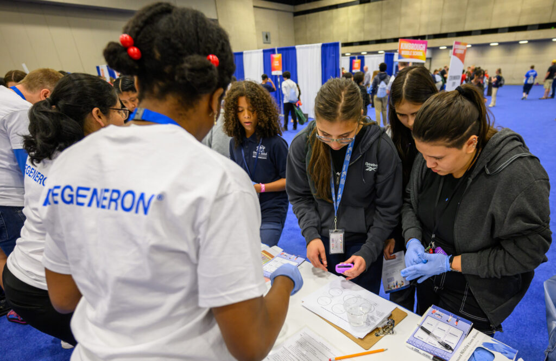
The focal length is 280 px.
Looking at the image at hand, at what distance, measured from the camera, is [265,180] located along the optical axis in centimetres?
218

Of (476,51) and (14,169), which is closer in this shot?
(14,169)

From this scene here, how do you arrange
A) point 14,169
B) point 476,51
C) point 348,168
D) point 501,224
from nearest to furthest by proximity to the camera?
point 501,224 → point 348,168 → point 14,169 → point 476,51

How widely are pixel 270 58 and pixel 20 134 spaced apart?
903 centimetres

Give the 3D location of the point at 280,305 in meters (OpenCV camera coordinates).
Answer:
(0.01, 0.30, 0.68)

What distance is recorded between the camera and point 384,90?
7227mm

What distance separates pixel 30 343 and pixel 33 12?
11.3 meters

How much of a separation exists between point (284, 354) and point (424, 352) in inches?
19.0

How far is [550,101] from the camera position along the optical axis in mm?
9719

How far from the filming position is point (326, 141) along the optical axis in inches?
53.3

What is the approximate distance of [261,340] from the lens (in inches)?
22.5

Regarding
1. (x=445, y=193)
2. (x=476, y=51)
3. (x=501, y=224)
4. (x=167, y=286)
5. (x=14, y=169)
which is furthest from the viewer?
(x=476, y=51)

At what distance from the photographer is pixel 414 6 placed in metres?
14.3

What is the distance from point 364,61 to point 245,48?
5.90 metres

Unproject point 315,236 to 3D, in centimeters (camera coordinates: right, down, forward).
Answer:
(20, 30, 150)

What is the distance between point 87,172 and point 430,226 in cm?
132

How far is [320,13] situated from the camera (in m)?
17.4

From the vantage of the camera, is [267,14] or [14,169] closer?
[14,169]

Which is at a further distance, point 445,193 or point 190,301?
point 445,193

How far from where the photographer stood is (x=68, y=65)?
33.1ft

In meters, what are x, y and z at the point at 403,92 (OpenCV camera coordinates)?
(0.64, -0.45, 1.44)

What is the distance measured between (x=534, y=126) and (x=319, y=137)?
303 inches

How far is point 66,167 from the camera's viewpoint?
563mm
